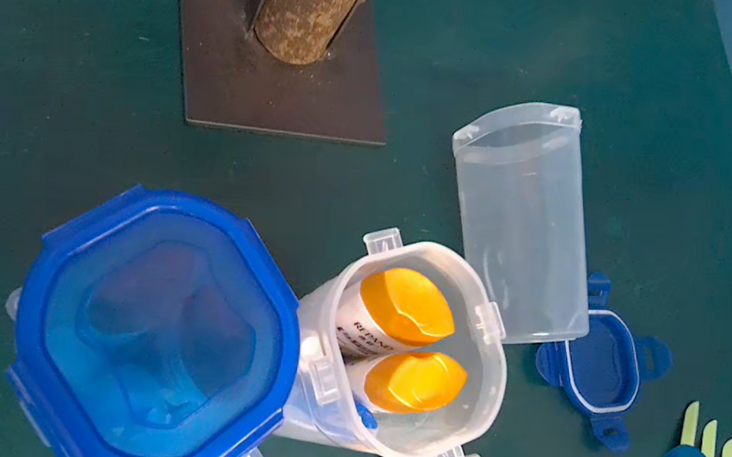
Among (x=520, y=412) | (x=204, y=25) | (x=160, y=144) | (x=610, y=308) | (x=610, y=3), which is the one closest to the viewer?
(x=160, y=144)

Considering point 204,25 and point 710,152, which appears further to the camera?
point 710,152

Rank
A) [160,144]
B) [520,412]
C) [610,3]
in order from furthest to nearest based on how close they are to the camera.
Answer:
[610,3], [520,412], [160,144]

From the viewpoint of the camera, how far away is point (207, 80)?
333 mm

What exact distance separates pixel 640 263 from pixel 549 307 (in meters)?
0.193

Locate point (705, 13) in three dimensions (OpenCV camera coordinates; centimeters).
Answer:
(34.2, -20.1, 63.7)

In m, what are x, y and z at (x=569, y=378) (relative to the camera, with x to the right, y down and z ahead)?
(0.146, 0.107, 0.407)

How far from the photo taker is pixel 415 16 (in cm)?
43.4

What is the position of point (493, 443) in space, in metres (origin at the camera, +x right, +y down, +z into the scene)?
(0.087, 0.143, 0.373)

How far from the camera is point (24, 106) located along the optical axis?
278 mm

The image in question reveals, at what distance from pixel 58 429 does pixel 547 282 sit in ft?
0.950

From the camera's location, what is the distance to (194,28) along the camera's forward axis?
338mm

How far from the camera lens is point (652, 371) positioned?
1.500ft

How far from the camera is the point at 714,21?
0.643 metres

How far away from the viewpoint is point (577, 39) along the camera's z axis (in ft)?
1.722

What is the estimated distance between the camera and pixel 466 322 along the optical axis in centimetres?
23.3

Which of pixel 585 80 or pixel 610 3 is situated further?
pixel 610 3

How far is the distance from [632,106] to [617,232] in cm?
12.1

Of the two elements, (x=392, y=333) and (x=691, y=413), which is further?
(x=691, y=413)

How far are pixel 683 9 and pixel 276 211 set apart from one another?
1.657 ft

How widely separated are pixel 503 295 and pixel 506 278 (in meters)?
0.010

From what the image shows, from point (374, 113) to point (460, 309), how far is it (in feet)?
0.631

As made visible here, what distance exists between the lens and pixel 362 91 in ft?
1.276
